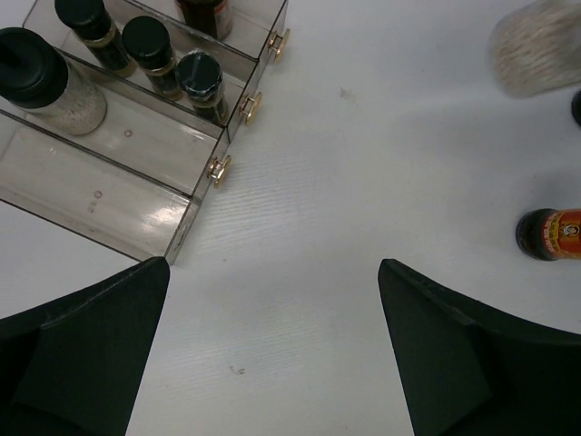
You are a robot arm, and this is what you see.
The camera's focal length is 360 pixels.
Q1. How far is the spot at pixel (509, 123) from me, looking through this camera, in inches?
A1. 18.1

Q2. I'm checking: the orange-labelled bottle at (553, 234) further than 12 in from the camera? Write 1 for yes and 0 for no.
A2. 1

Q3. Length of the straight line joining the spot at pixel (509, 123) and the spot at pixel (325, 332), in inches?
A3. 14.2

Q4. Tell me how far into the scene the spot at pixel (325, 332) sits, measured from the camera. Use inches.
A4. 16.6

